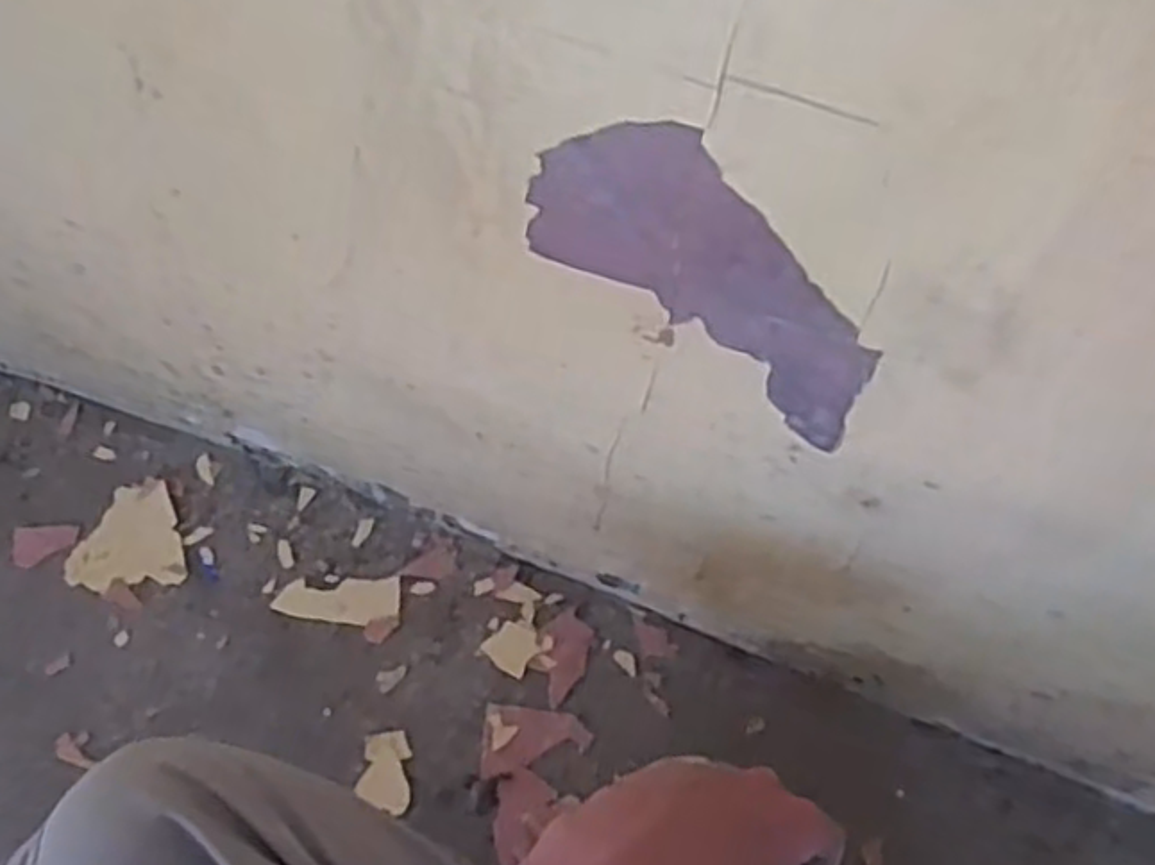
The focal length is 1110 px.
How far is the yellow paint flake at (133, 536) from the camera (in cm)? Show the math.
Endpoints: (64, 562), (186, 563)
Physical span ≈ 8.7 cm
Span in pixels = √((186 - 64)² + (563 - 562)²) = 122 px
Distance from the camera = focal length · physical span / span in pixels = 1110 · 8.7 / 122 = 79.2 cm
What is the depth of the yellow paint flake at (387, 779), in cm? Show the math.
Endpoints: (391, 729), (391, 815)
Physical span ≈ 5.5 cm
Span in pixels = 815 - 729 = 86 px
Distance from the camera = focal length · physical span / span in pixels = 1110 · 5.5 / 86 = 71.0 cm
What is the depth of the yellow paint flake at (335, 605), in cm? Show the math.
Endpoints: (270, 606), (401, 602)
Physical span ≈ 9.0 cm
Span in pixels = √((401 - 270)² + (606 - 602)²) = 131 px
Distance from the camera = focal length · physical span / span in pixels = 1110 · 9.0 / 131 = 76.3 cm
